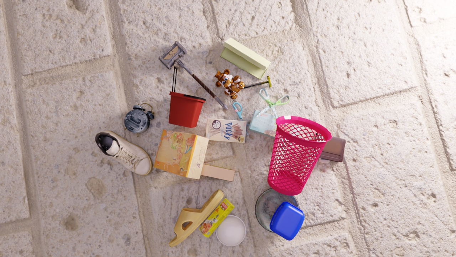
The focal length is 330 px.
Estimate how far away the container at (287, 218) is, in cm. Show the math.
Opposite edges: (295, 206), (278, 235)
True size ≈ 11.3 cm
Apparent size = √((295 - 278)² + (235 - 206)²) = 34 px
Depth = focal length × true size / apparent size = 330 × 11.3 / 34 = 109.7 cm
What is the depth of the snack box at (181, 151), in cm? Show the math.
Opposite edges: (158, 147), (204, 159)
True size ≈ 16.8 cm
Apparent size = √((204 - 158)² + (159 - 147)²) = 48 px
Depth = focal length × true size / apparent size = 330 × 16.8 / 48 = 115.5 cm
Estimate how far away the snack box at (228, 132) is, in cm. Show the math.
Opposite edges: (205, 129), (246, 132)
True size ≈ 15.0 cm
Apparent size = √((246 - 205)² + (132 - 129)²) = 41 px
Depth = focal length × true size / apparent size = 330 × 15.0 / 41 = 120.7 cm
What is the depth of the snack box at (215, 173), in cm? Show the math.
Opposite edges: (202, 169), (234, 176)
True size ≈ 11.7 cm
Apparent size = √((234 - 202)² + (176 - 169)²) = 33 px
Depth = focal length × true size / apparent size = 330 × 11.7 / 33 = 117.0 cm
